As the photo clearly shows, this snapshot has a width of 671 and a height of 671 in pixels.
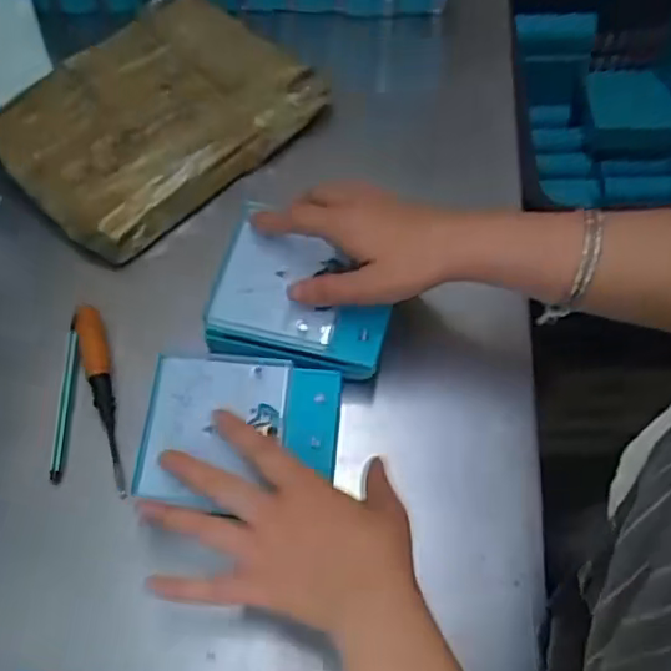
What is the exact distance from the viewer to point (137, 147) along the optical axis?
1.777 feet

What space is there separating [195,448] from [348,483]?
100 millimetres

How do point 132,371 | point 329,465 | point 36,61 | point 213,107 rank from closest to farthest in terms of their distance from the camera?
point 329,465
point 132,371
point 213,107
point 36,61

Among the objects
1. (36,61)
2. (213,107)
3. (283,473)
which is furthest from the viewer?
(36,61)

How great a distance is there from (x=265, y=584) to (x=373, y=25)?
51.5cm

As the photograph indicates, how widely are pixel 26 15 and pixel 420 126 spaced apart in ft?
1.312

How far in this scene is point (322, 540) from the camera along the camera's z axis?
0.353 metres

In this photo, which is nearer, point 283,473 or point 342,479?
point 283,473

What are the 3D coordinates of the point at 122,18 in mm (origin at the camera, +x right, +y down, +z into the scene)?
(-193, -280, 675)

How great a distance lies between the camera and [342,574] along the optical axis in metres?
0.334

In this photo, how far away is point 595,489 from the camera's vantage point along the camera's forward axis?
29.10 inches

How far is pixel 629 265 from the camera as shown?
0.393 m

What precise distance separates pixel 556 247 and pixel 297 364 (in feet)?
0.545

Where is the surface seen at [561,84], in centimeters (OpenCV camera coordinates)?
(29.1, -32.1, 102.6)

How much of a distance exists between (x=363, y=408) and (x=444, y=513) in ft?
0.279

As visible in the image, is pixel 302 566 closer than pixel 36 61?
Yes

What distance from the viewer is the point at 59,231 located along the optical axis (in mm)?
540

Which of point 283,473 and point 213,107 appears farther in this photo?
point 213,107

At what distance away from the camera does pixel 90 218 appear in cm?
52.4

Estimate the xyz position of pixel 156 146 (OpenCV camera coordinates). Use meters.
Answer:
(-0.132, -0.135, 0.542)

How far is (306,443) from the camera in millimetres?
430

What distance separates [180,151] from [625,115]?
2.122ft

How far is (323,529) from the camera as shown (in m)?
0.358
